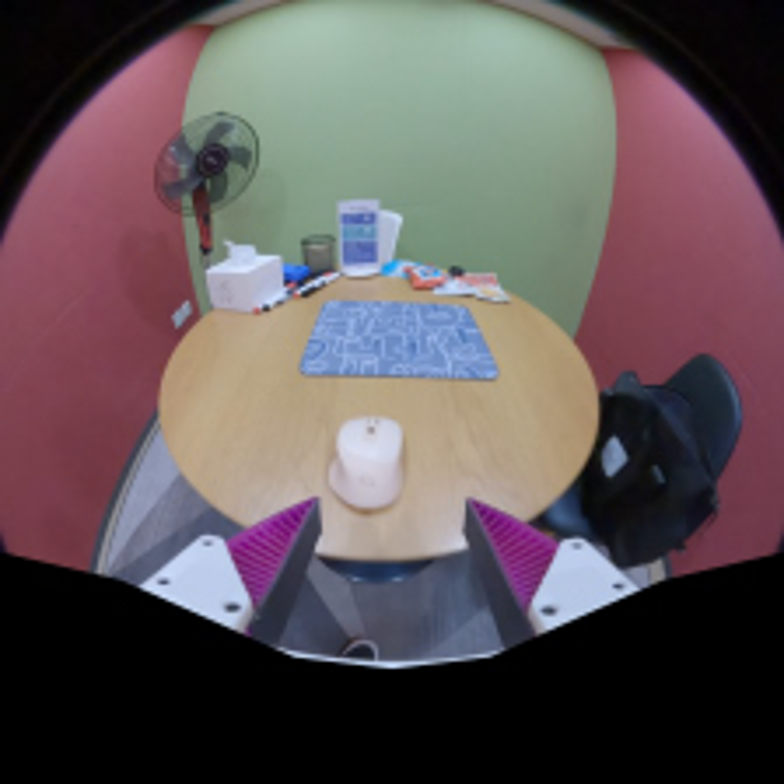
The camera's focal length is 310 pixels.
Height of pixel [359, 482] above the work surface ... 2.8 centimetres
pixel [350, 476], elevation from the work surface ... 3.1 centimetres
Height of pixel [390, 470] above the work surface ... 3.2 centimetres
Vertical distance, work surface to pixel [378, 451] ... 4.3 centimetres
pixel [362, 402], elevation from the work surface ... 0.0 centimetres
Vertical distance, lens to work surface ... 27.0 centimetres
